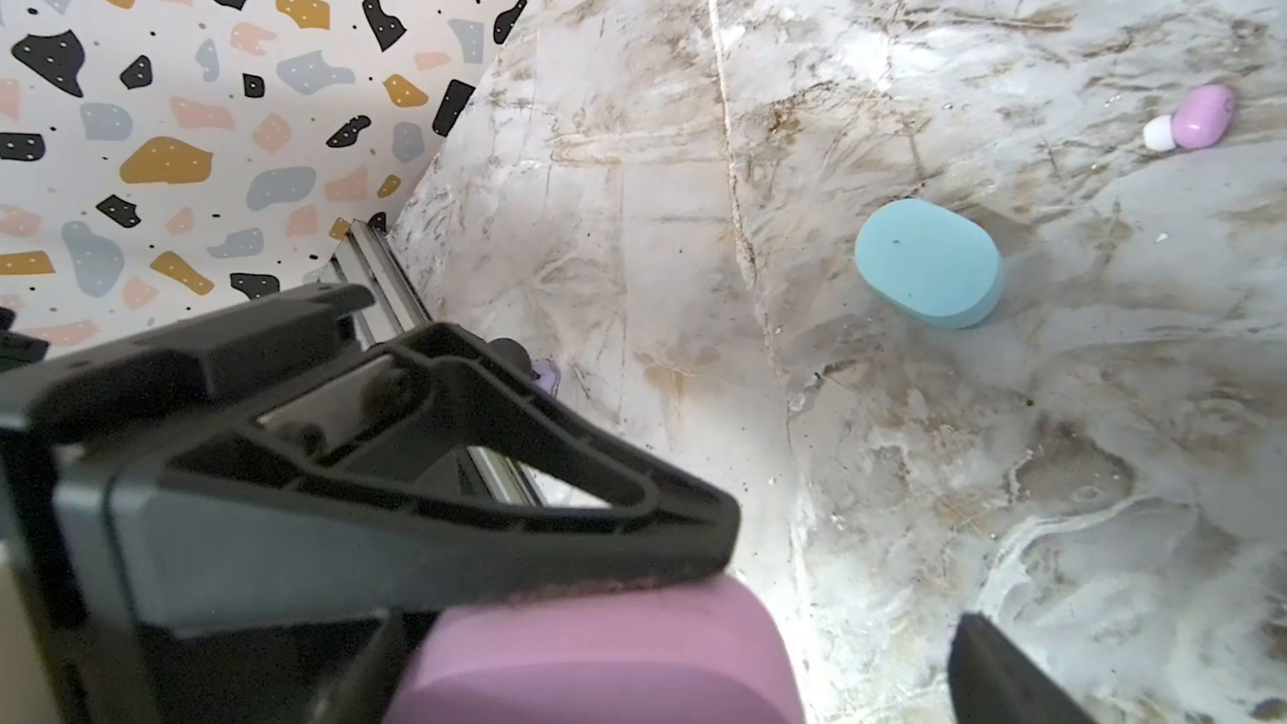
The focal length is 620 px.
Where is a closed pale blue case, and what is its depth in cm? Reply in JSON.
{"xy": [928, 265], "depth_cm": 24.6}
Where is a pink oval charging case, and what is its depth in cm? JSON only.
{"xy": [593, 714], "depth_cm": 7.6}
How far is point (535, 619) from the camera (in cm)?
8.3
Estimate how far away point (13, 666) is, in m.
0.086
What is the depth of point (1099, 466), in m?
0.215
